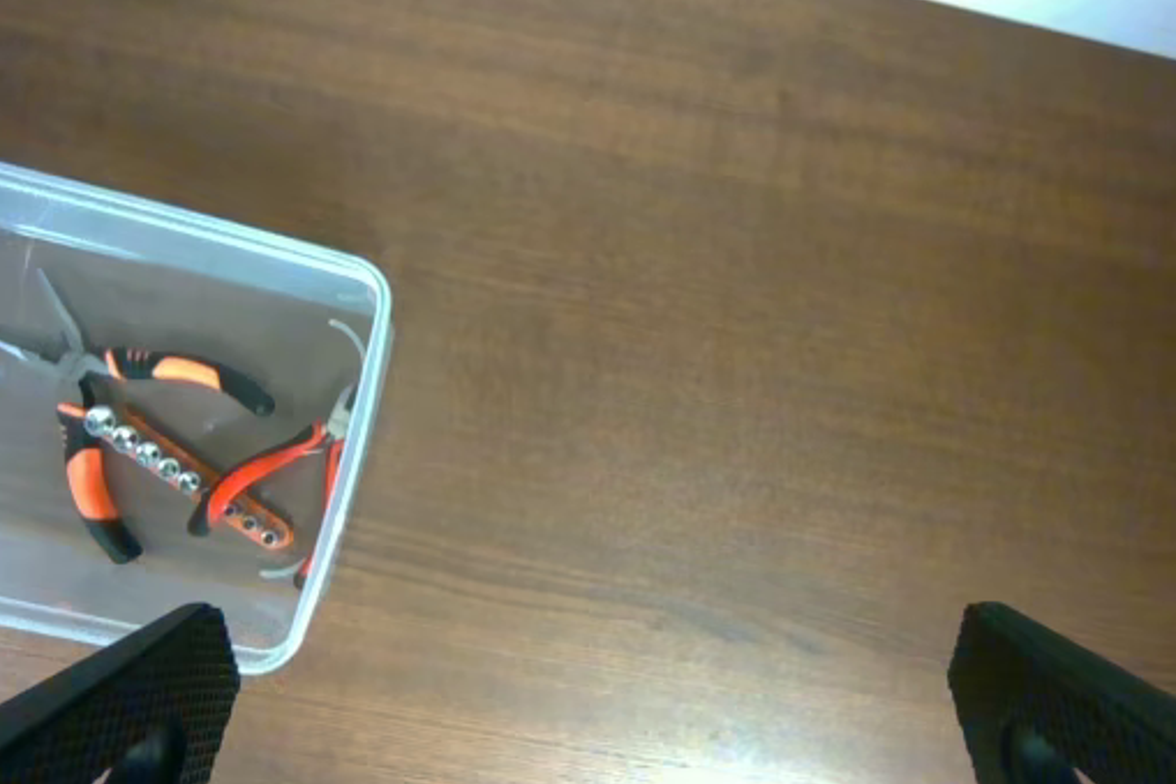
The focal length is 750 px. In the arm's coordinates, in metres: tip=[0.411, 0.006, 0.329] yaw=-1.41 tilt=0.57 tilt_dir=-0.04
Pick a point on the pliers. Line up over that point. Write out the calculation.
Pliers: at (118, 361)
Spot straight below the gripper: (510, 503)
Offset right in the image ≈ -0.215 m
Offset up in the image ≈ 0.075 m
Image right, in the arm's axes = (cos(yaw), sin(yaw)) = (cos(-1.41), sin(-1.41)) = (0.160, -0.987)
Image up, in the arm's axes = (-sin(yaw), cos(yaw)) = (0.987, 0.160)
Move = offset right * image right + offset up * image up = -0.215 * (0.160, -0.987) + 0.075 * (0.987, 0.160) = (0.040, 0.224) m
New position = tip + move = (0.411, 0.006) + (0.040, 0.224) = (0.451, 0.230) m
Length of the move = sqrt(0.040^2 + 0.224^2) = 0.228 m
Lined up to begin with (within 0.02 m)? 0.228 >= 0.02, so no
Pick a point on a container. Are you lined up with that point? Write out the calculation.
Container: at (176, 280)
Spot straight below the gripper: (510, 503)
Offset right in the image ≈ -0.192 m
Offset up in the image ≈ 0.123 m
Image right, in the arm's axes = (cos(yaw), sin(yaw)) = (cos(-1.41), sin(-1.41)) = (0.160, -0.987)
Image up, in the arm's axes = (-sin(yaw), cos(yaw)) = (0.987, 0.160)
Move = offset right * image right + offset up * image up = -0.192 * (0.160, -0.987) + 0.123 * (0.987, 0.160) = (0.091, 0.209) m
New position = tip + move = (0.411, 0.006) + (0.091, 0.209) = (0.502, 0.215) m
Length of the move = sqrt(0.091^2 + 0.209^2) = 0.228 m
Lined up (within 0.02 m)? 0.228 >= 0.02, so no
